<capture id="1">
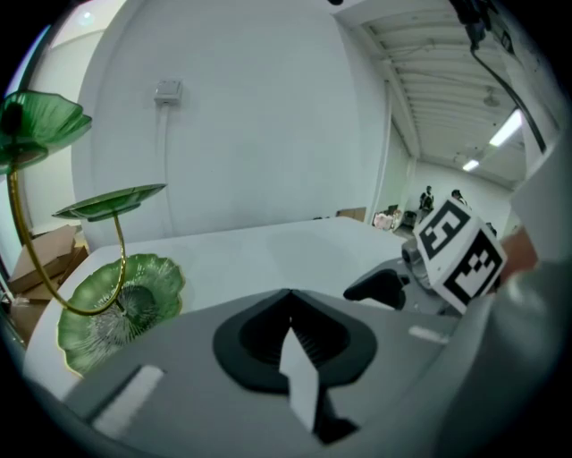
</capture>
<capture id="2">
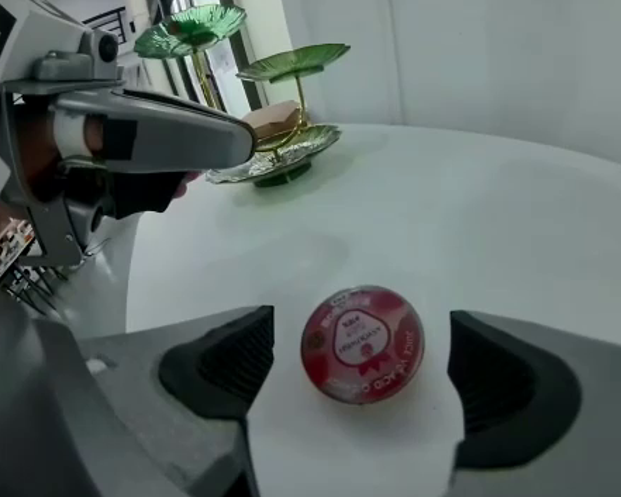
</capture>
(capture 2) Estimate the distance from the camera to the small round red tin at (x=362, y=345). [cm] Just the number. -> 9.8
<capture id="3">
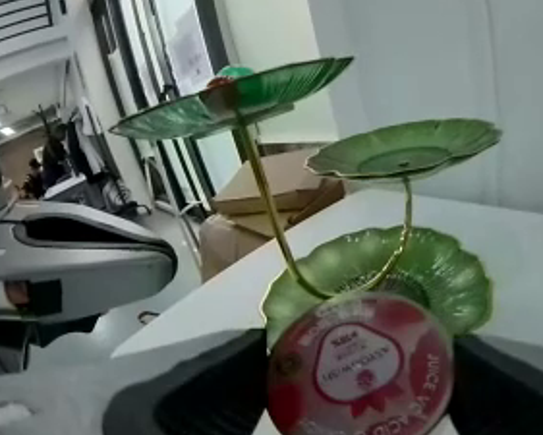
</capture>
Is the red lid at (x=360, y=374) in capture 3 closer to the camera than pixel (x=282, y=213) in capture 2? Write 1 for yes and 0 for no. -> 1
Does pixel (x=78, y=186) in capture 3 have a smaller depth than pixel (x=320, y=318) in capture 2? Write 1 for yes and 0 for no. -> 0
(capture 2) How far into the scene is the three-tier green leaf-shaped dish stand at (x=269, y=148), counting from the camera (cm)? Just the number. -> 34.8
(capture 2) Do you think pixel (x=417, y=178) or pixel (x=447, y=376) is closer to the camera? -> pixel (x=447, y=376)
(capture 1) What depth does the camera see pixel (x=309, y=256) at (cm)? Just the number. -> 36.2
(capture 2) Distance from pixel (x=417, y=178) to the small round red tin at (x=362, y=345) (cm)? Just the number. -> 22.7
